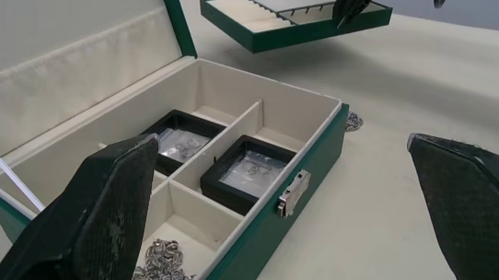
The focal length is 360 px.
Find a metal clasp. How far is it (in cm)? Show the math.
Location: (291, 197)
Edges: (281, 215), (304, 171)
Size in the image = √((304 - 281)² + (215 - 171)²) = 50 px
Actual size ≈ 3.2 cm
Distance = focal length · actual size / size in the image = 360 · 3.2 / 50 = 23.0 cm
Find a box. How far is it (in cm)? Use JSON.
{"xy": [78, 54], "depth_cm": 28.6}
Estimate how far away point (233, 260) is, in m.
0.187
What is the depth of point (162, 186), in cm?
25.1
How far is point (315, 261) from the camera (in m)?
0.248
